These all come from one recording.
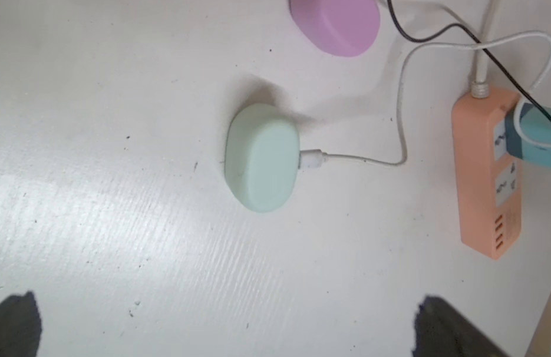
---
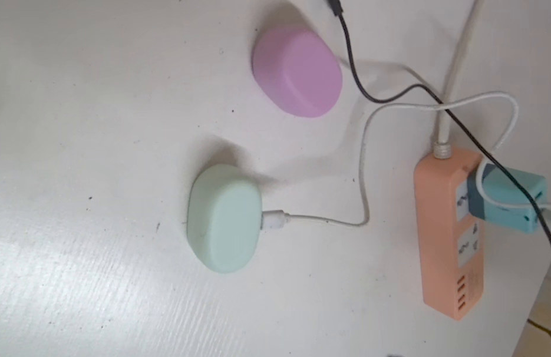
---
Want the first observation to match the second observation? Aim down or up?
Up.
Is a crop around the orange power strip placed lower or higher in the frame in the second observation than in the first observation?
Lower.
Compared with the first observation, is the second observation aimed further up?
Yes.
